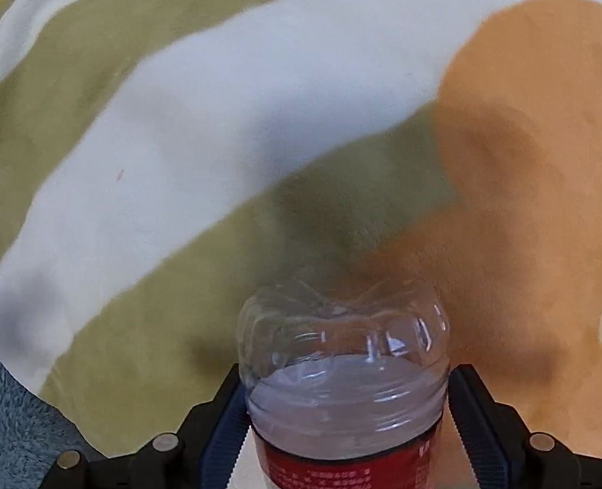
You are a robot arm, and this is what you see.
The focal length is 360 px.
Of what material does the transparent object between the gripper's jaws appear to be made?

Clear plastic

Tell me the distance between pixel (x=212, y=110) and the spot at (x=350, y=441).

Around 12 centimeters

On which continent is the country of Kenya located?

Africa

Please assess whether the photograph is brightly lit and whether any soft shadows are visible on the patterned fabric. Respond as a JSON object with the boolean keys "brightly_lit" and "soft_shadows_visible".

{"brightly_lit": false, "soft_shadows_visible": true}

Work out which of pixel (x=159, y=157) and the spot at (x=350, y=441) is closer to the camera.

The spot at (x=350, y=441)

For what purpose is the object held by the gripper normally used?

Holding a drink

